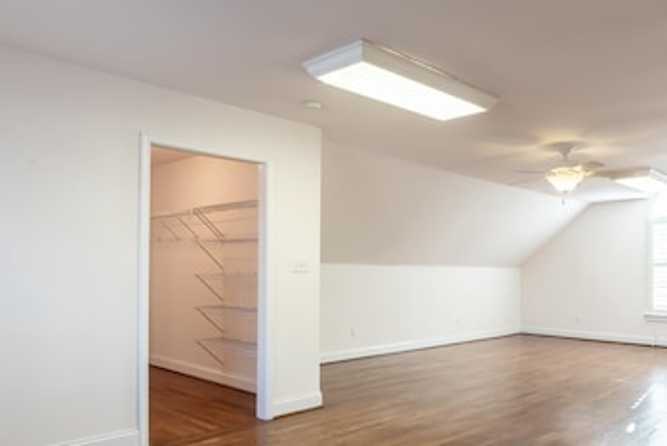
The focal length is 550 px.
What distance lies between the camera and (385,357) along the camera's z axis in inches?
298

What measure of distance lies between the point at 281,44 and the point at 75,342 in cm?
229

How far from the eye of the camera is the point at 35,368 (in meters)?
3.52

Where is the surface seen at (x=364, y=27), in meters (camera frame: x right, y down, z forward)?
(0.18, -0.99, 2.92)

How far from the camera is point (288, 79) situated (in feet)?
12.4

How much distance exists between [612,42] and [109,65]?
3.03m

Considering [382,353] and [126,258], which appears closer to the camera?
[126,258]

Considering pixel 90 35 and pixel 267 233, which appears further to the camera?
pixel 267 233

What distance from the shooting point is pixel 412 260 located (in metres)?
8.14

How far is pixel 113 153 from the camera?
155 inches

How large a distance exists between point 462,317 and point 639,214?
11.1 ft

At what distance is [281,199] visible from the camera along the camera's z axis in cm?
476

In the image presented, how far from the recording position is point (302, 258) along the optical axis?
488cm

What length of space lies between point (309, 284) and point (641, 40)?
3.16m

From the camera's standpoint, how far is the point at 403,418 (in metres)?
4.51

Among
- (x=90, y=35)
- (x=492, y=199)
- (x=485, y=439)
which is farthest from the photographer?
(x=492, y=199)

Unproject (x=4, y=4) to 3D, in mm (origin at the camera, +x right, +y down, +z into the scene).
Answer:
(-1595, -1054, 3006)

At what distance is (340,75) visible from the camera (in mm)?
3297

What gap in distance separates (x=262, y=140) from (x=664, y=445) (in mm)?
3869

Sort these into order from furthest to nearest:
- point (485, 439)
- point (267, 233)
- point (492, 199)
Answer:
1. point (492, 199)
2. point (267, 233)
3. point (485, 439)

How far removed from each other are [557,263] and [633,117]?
5.97 meters

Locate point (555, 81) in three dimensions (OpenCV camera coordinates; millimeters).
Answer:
(1445, -908, 3504)

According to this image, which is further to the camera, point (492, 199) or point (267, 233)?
point (492, 199)
